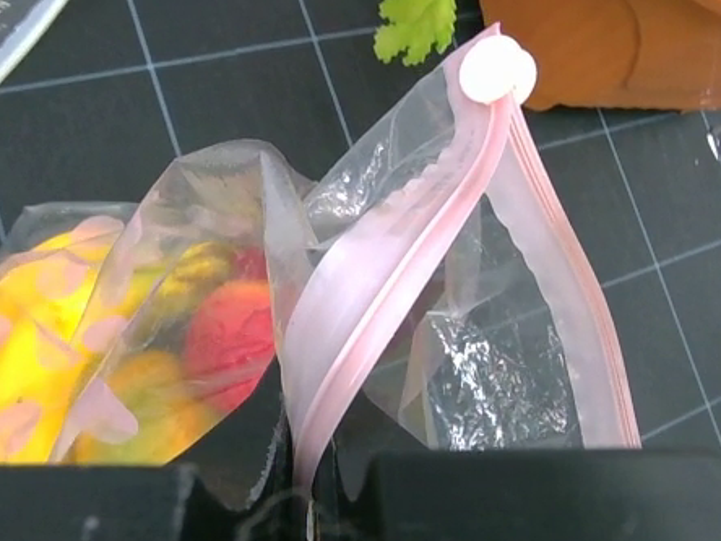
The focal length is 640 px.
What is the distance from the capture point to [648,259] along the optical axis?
485mm

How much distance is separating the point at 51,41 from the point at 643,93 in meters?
0.37

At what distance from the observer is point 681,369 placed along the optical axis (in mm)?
475

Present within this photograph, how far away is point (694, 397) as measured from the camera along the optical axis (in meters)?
0.47

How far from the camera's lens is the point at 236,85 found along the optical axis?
39.2 cm

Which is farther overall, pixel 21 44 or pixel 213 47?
pixel 213 47

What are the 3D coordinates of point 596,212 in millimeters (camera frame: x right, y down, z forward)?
(172, -42, 475)

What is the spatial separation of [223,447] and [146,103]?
32.7 centimetres

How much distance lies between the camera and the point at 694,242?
1.653 ft

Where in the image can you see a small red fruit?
(228, 335)

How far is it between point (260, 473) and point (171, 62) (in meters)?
0.35

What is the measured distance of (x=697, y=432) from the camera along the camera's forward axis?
0.47 m

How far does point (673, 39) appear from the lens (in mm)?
353

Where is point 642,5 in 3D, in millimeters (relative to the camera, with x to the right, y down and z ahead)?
(145, -136, 337)

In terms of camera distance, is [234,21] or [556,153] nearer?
[234,21]

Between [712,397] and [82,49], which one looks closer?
[82,49]

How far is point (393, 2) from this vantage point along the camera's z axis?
11.42 inches

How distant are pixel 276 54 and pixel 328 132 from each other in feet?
0.20
